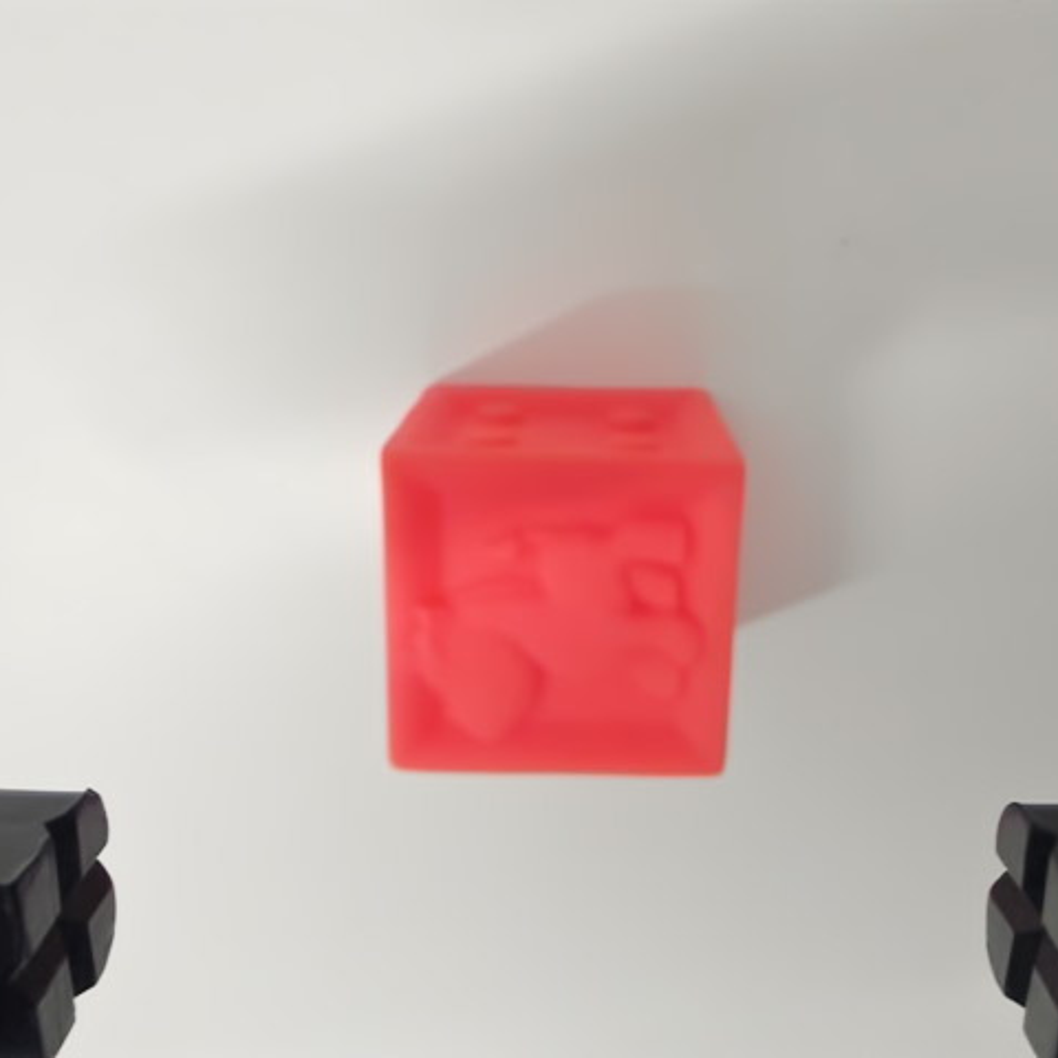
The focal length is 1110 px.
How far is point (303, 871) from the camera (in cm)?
24.2
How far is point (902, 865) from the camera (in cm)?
24.2
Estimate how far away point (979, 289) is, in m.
0.207
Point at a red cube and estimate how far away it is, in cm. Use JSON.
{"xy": [565, 519], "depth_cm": 16.9}
